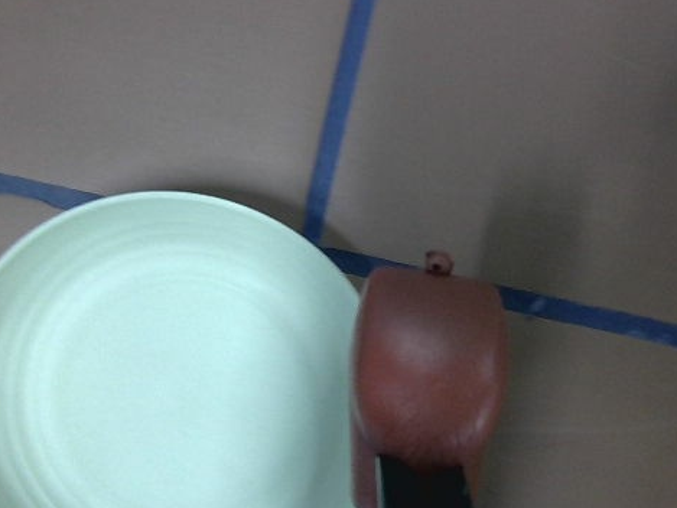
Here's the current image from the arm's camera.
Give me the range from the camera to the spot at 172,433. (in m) 0.317
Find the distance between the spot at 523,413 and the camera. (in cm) 30.3
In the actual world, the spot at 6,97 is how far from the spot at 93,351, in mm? 123
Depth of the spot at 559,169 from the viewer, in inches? 11.4
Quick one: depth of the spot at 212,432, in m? 0.315
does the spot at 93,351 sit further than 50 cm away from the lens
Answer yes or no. No
